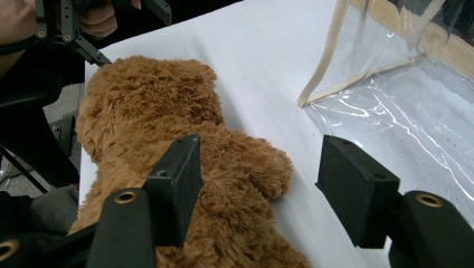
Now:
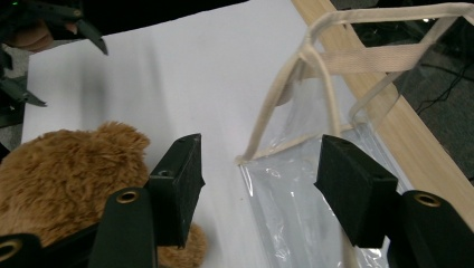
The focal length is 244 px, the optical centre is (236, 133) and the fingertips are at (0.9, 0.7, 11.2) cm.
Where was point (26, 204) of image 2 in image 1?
[120, 98]
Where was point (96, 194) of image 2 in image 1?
[181, 97]
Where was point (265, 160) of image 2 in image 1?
[327, 99]
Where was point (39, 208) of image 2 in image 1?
[132, 100]
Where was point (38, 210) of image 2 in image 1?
[132, 102]
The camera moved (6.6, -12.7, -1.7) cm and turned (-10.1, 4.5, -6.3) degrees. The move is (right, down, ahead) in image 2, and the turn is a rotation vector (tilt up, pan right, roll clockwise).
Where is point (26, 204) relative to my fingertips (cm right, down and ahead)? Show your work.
Same point in image 1: (120, 98)
Lens distortion: small
Without the rotation = (120, 98) rotated by (10.1, -4.5, 6.3) degrees = (97, 35)
Disparity in y = 35 - 204 = -169 px
Pixels from centre = 35 - 133 = -98 px
Depth = (focal length · move down - pixels from centre · move ahead) / disparity = (244 · (-12.7) - (-98) · (-1.7)) / (-169) = (-3098.8 - 166.6) / (-169) = -3265.4 / (-169) = 19.3 cm
Right of the camera ≈ -16.8 cm
Down from the camera ≈ 5.7 cm
From the fingertips = (right, down, depth) - fingertips = (-16.8, 5.7, 19.3) - (0.9, 0.7, 11.2) = (-17.7, 5.0, 8.1) cm
Is that point where the fingertips would close? no
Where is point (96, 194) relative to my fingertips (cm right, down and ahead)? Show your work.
Same point in image 1: (181, 97)
Lens distortion: small
Without the rotation = (181, 97) rotated by (10.1, -4.5, 6.3) degrees = (164, 43)
Disparity in y = 43 - 194 = -151 px
Pixels from centre = 43 - 133 = -90 px
Depth = (focal length · move down - pixels from centre · move ahead) / disparity = (244 · (-12.7) - (-90) · (-1.7)) / (-151) = (-3098.8 - 153) / (-151) = -3251.8 / (-151) = 21.5 cm
Right of the camera ≈ -12.5 cm
Down from the camera ≈ 5.4 cm
From the fingertips = (right, down, depth) - fingertips = (-12.5, 5.4, 21.5) - (0.9, 0.7, 11.2) = (-13.4, 4.7, 10.3) cm
Is that point where the fingertips would close? no
